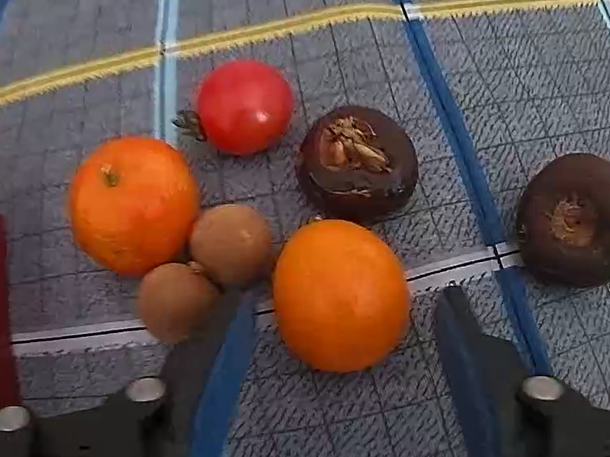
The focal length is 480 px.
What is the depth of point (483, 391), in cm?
7.8
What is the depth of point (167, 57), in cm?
18.0
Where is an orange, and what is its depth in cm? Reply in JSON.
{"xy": [340, 284], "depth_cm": 11.2}
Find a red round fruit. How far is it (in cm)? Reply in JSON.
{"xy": [241, 114], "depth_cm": 14.3}
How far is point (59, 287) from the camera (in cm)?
13.7
